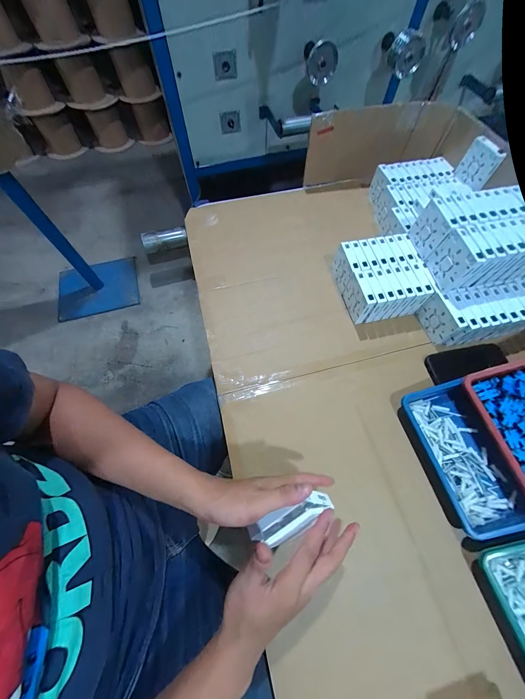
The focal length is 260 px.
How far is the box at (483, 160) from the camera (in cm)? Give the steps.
Edges: (493, 142), (464, 184)
Physical size ≈ 12.5 cm
Size in pixels = √((493 − 464)² + (184 − 142)²) = 51 px
Distance from the camera = focal length × physical size ÷ size in pixels = 260 × 12.5 ÷ 51 = 63.7 cm
